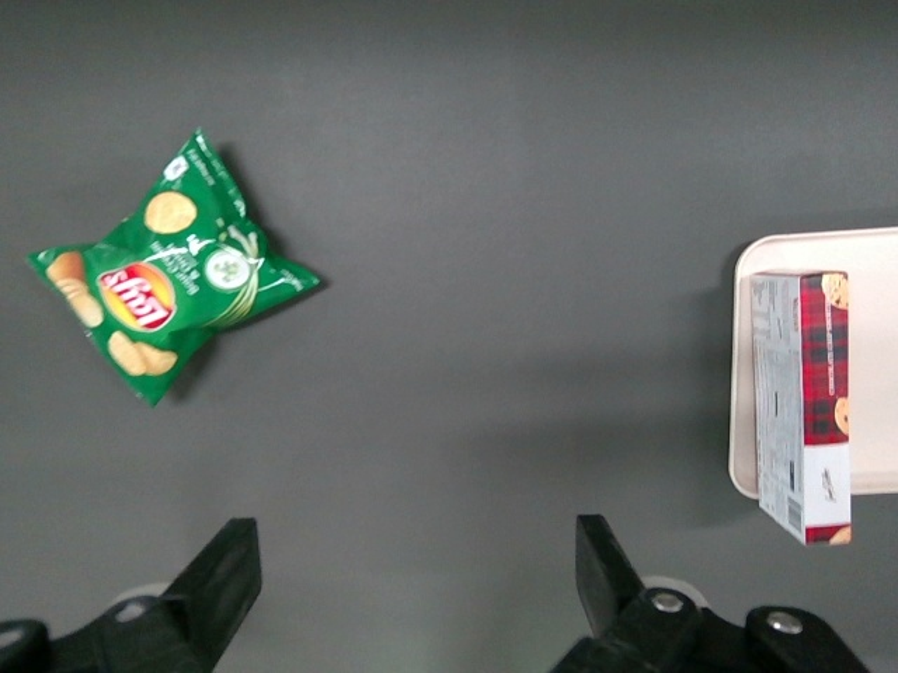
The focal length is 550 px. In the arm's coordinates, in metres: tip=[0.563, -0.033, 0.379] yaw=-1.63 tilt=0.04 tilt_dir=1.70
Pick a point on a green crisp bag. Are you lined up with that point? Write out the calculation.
Green crisp bag: pixel (185, 269)
Spot straight below the gripper: (453, 331)
Gap right in the image ≈ -0.222 m
Gap up in the image ≈ 0.064 m
Image right, in the arm's axes = (cos(yaw), sin(yaw)) = (cos(-1.63), sin(-1.63)) = (-0.059, -0.998)
Image up, in the arm's axes = (-sin(yaw), cos(yaw)) = (0.998, -0.059)
Move = gap right × image right + gap up × image up = -0.222 × (-0.059, -0.998) + 0.064 × (0.998, -0.059) = (0.077, 0.218) m
Goal = tip + move = (0.563, -0.033) + (0.077, 0.218) = (0.640, 0.185) m
Distance to move = √(0.077² + 0.218²) = 0.231 m
Lined up (within 0.02 m)? 0.231 ≥ 0.02, so no
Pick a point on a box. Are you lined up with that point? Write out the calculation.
Box: pixel (800, 307)
Spot straight below the gripper: (453, 331)
Gap right in the image ≈ 0.285 m
Gap up in the image ≈ 0.031 m
Image right, in the arm's axes = (cos(yaw), sin(yaw)) = (cos(-1.63), sin(-1.63)) = (-0.059, -0.998)
Image up, in the arm's axes = (-sin(yaw), cos(yaw)) = (0.998, -0.059)
Move = gap right × image right + gap up × image up = 0.285 × (-0.059, -0.998) + 0.031 × (0.998, -0.059) = (0.014, -0.286) m
Goal = tip + move = (0.563, -0.033) + (0.014, -0.286) = (0.577, -0.319) m
Distance to move = √(0.014² + (-0.286)²) = 0.286 m
Lined up (within 0.02 m)? 0.286 ≥ 0.02, so no
